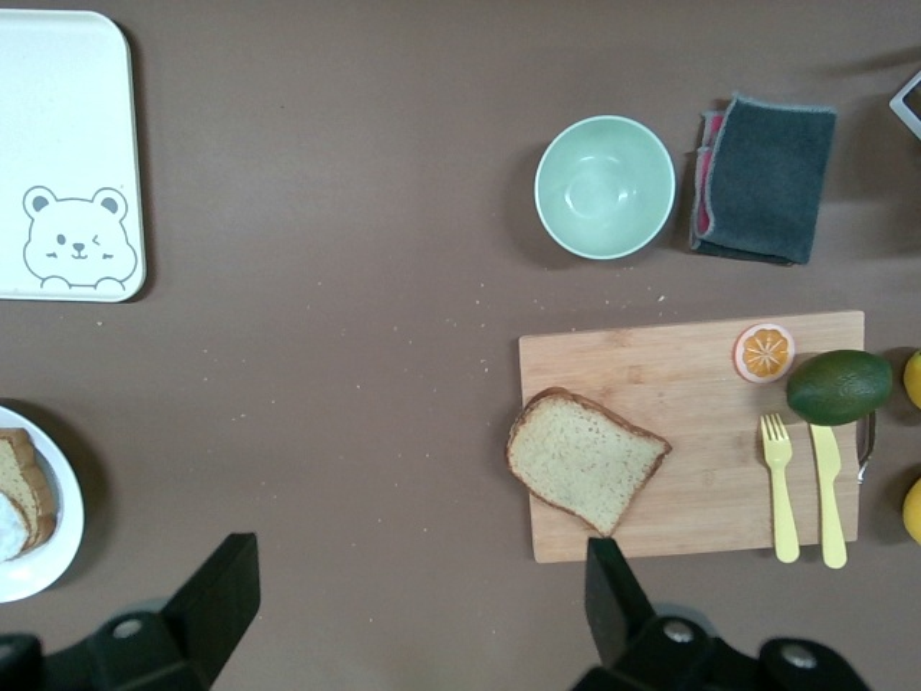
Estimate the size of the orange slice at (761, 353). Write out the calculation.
Physical span ≈ 5.6 cm
Edges: (734, 353), (793, 353)
Span in the image = 793 - 734 = 59 px
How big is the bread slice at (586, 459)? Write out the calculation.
Physical span ≈ 14.0 cm
Edges: (517, 419), (639, 490)
Span in the image = √((639 - 517)² + (490 - 419)²) = 141 px
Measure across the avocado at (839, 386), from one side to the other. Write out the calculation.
Physical span ≈ 6.5 cm
Edges: (839, 350), (839, 423)
Span in the image = 423 - 350 = 73 px
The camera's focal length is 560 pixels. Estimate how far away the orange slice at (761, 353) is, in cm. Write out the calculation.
Depth = focal length × physical span / span in the image = 560 × 5.6 / 59 = 53.2 cm
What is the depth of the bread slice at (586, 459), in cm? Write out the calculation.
Depth = focal length × physical span / span in the image = 560 × 14.0 / 141 = 55.6 cm
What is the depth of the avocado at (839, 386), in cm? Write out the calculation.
Depth = focal length × physical span / span in the image = 560 × 6.5 / 73 = 49.9 cm
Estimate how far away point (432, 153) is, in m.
0.529
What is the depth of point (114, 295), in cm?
55.8
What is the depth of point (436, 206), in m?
0.537
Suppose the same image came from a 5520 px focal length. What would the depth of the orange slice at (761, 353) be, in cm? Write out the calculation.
Depth = focal length × physical span / span in the image = 5520 × 5.6 / 59 = 523.9 cm
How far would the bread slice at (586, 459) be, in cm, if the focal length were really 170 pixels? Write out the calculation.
Depth = focal length × physical span / span in the image = 170 × 14.0 / 141 = 16.9 cm
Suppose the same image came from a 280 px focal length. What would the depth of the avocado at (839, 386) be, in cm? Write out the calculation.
Depth = focal length × physical span / span in the image = 280 × 6.5 / 73 = 24.9 cm
